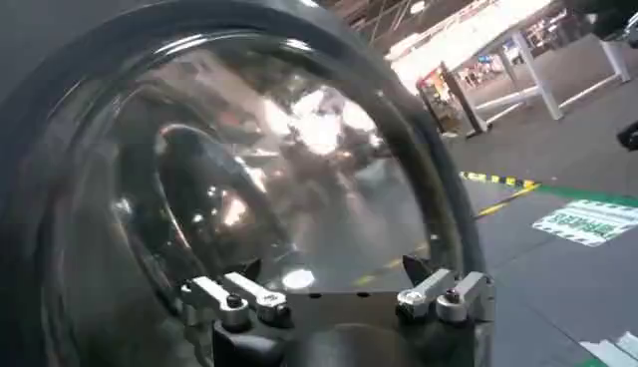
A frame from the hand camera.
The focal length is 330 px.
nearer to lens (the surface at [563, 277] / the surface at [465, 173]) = the surface at [563, 277]
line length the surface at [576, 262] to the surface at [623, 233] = 156 millimeters
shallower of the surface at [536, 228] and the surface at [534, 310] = the surface at [534, 310]
